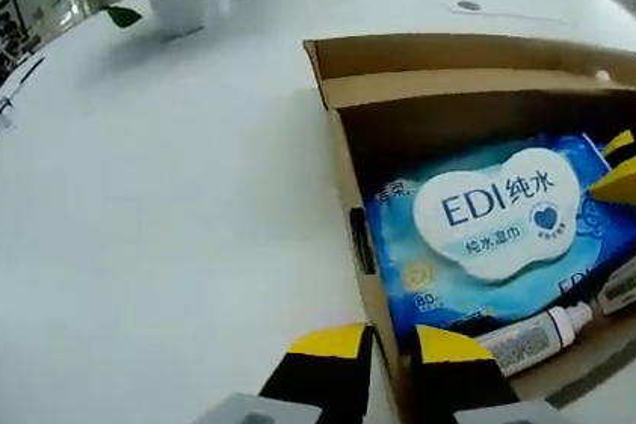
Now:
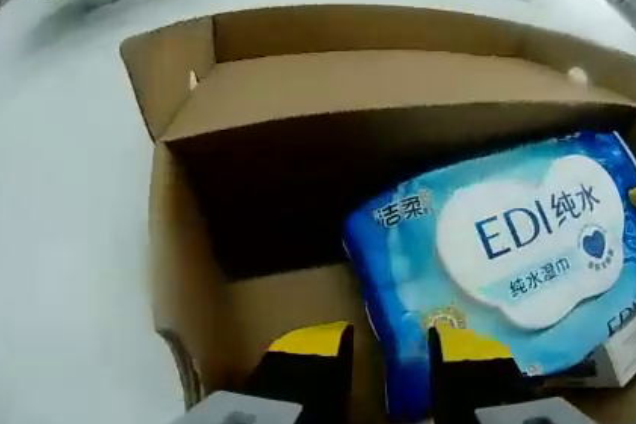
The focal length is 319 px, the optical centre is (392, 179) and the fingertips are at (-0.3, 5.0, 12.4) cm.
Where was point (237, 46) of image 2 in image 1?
[334, 66]
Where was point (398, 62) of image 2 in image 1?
[450, 76]
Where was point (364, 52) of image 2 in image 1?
[426, 71]
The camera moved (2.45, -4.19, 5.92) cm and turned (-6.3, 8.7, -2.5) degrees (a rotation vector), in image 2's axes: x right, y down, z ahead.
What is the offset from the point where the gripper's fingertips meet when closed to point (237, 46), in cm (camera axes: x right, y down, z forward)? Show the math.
Same point in image 1: (334, 66)
Lens distortion: too large to triangulate
Estimated depth ≈ 20.2 cm
Right of the camera ≈ -11.5 cm
Down from the camera ≈ -9.9 cm
Offset = (right, down, depth) − fingertips = (-11.5, -9.9, 20.2) − (-0.3, 5.0, 12.4) = (-11.2, -14.9, 7.8) cm
Between the fingers? no
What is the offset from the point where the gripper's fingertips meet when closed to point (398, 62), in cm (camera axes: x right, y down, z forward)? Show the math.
Same point in image 1: (450, 76)
Lens distortion: too large to triangulate
Estimated depth ≈ 20.0 cm
Right of the camera ≈ 0.4 cm
Down from the camera ≈ -7.7 cm
Offset = (right, down, depth) − fingertips = (0.4, -7.7, 20.0) − (-0.3, 5.0, 12.4) = (0.7, -12.7, 7.6) cm
Between the fingers? no
